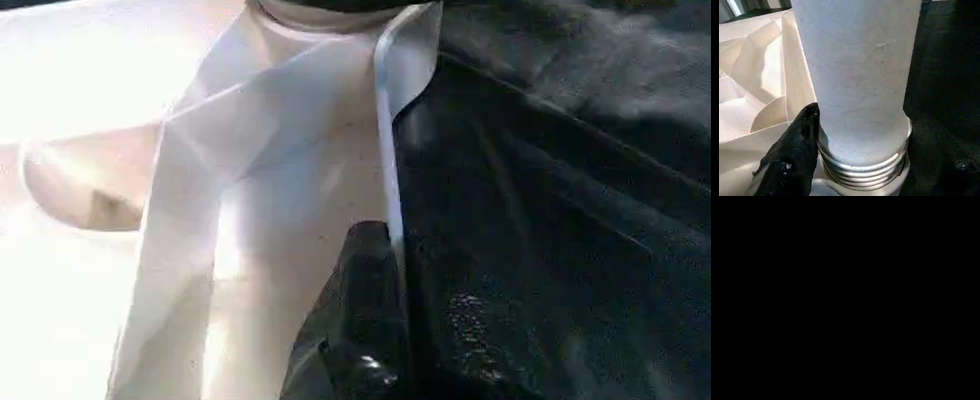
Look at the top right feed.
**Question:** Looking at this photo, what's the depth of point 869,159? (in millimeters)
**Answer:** roughly 73 mm

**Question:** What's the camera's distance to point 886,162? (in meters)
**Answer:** roughly 0.074 m

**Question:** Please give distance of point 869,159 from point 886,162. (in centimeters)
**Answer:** roughly 0.8 cm

